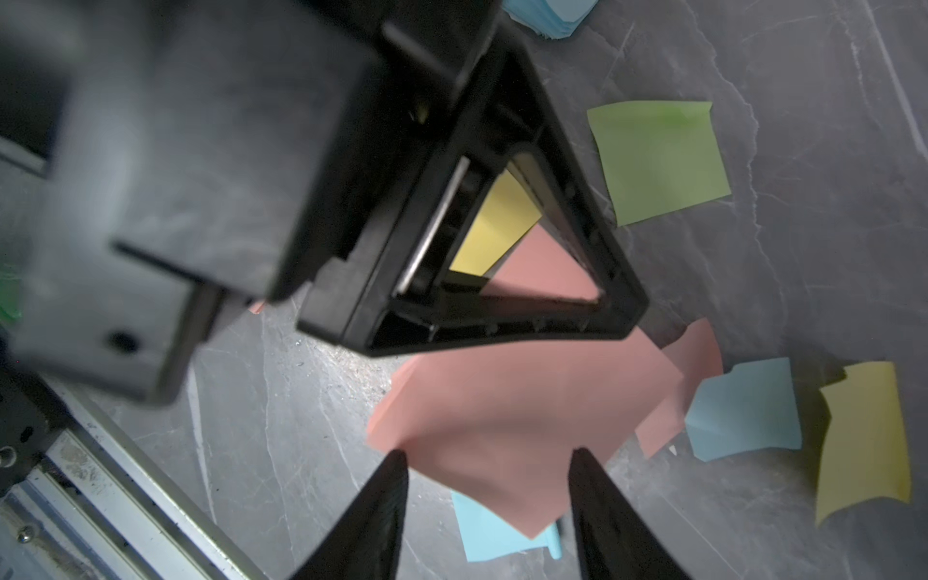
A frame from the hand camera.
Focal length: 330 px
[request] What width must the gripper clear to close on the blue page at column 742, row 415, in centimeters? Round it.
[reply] Somewhere near 5 centimeters.
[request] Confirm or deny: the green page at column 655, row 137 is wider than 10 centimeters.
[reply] no
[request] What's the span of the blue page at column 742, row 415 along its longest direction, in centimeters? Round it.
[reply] around 7 centimeters
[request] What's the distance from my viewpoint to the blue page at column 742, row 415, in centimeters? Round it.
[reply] It's 19 centimeters away.
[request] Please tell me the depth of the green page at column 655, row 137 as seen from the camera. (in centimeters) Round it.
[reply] The depth is 21 centimeters.
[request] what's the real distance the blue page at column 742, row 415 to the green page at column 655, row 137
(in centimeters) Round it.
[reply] Just about 17 centimeters.
